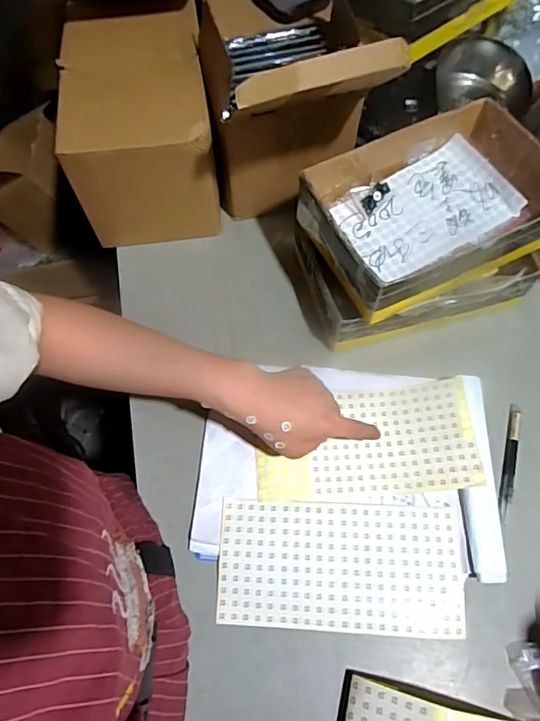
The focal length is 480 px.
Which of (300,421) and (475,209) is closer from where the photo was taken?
(300,421)

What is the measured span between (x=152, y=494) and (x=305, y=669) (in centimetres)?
23.2

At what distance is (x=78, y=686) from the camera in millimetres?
225

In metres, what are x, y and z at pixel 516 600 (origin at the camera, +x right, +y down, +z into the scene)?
(0.244, 0.240, 0.480)

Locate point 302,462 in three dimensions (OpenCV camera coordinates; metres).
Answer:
(0.035, 0.116, 0.537)

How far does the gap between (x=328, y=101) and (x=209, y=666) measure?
1.965 feet

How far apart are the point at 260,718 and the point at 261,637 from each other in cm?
6.8

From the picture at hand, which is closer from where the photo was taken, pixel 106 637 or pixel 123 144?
pixel 106 637

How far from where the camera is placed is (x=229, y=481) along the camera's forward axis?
0.53 meters

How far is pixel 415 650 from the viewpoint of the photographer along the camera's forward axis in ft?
1.51

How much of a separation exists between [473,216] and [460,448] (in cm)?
26.6

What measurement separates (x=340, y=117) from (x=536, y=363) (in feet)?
1.22

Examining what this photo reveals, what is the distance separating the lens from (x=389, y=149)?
1.855ft

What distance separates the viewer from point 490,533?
1.601 feet

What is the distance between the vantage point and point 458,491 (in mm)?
509

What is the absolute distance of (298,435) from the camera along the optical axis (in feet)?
1.52

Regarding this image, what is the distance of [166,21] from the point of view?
61.7cm

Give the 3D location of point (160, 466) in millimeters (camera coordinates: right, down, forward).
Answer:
(-125, 122, 537)

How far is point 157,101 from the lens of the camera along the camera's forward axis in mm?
557

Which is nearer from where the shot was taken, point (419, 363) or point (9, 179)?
point (419, 363)

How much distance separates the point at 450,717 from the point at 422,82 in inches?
30.06

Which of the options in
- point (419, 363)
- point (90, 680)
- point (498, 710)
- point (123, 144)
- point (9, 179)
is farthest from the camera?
point (9, 179)

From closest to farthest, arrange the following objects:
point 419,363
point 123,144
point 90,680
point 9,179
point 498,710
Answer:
point 90,680, point 498,710, point 123,144, point 419,363, point 9,179
